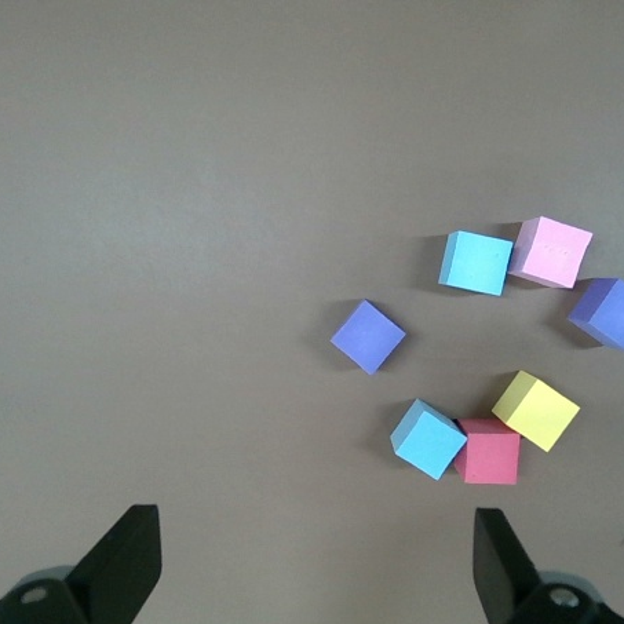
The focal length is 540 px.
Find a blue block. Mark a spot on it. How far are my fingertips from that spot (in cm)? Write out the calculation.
Where the fingertips would meet: pixel (316, 538), depth ≈ 16.4 cm
Blue block: pixel (475, 258), depth ≈ 58.1 cm
Ahead = object depth - fingertip depth = 58.1 - 16.4 = 41.7 cm
Right of the fingertips ≈ 14.7 cm
Down from the fingertips ≈ -14.7 cm
Total distance = √(ahead² + right² + down²) = √(41.7² + 14.7² + (-14.7)²) = 46.6 cm
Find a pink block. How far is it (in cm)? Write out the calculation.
Position in the image: (548, 248)
Edges: (517, 241), (581, 263)
Apparent size = √((581 - 517)² + (263 - 241)²) = 68 px
Real size ≈ 7.4 cm
Distance from the camera = focal length × real size / apparent size = 540 × 7.4 / 68 = 58.8 cm
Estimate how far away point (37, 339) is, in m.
0.647
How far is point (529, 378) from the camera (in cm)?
61.7
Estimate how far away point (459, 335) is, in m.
0.650
